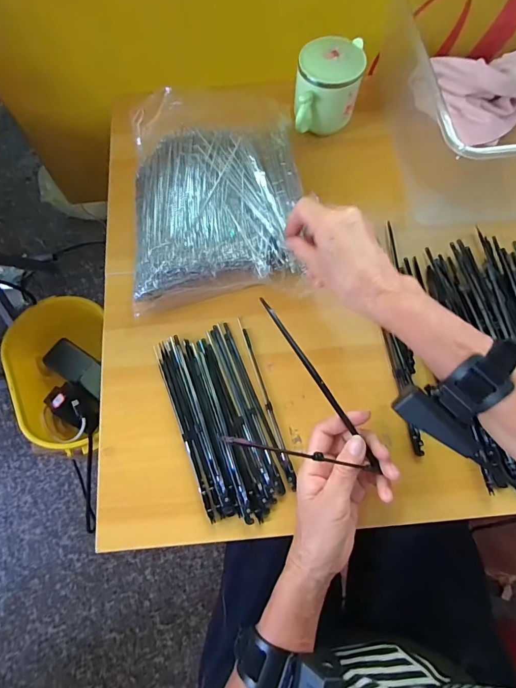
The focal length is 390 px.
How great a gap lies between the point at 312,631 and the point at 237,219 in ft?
1.312

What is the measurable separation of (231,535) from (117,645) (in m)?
0.631

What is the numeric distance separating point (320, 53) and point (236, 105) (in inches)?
4.42

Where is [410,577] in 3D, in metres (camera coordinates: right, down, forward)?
(0.171, 0.263, 0.444)

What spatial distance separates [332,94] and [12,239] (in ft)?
3.252

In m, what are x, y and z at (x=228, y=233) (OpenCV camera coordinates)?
(-0.032, -0.120, 0.418)

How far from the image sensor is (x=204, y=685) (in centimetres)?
41.1

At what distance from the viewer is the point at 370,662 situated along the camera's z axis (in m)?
0.375

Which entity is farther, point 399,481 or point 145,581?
point 145,581

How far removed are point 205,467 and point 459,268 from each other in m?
0.360

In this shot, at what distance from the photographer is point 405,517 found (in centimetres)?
38.0

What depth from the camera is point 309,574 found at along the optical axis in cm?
32.5

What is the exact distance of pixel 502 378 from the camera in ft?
0.941

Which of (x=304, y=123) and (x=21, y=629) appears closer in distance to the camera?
(x=304, y=123)

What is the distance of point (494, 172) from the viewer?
0.501 m

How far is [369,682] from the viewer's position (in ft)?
1.186

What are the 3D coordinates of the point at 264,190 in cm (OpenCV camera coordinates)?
(0.6, -17.2, 43.1)

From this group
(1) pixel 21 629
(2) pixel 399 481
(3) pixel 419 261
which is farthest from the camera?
(1) pixel 21 629

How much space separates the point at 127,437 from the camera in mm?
397

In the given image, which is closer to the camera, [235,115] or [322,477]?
[322,477]

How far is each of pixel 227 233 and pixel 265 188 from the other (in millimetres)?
70

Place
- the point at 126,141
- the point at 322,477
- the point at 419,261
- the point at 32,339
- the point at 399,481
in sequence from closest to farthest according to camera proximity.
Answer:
the point at 322,477, the point at 399,481, the point at 419,261, the point at 126,141, the point at 32,339

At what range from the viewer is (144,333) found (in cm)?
42.9
